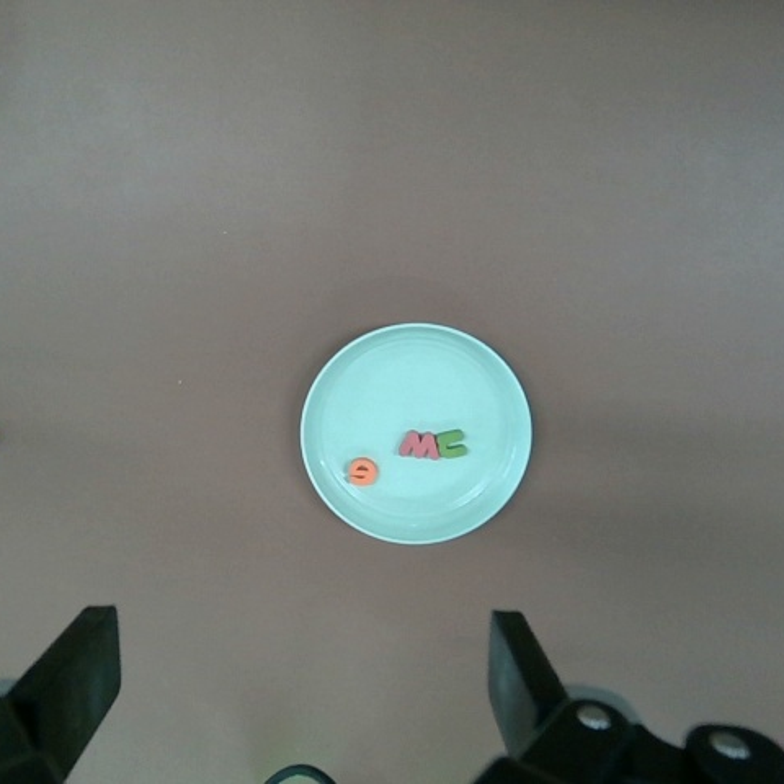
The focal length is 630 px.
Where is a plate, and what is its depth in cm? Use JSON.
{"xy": [430, 383], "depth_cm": 55.2}
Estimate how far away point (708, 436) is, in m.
0.552
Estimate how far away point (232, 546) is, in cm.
60.9
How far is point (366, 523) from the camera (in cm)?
57.8
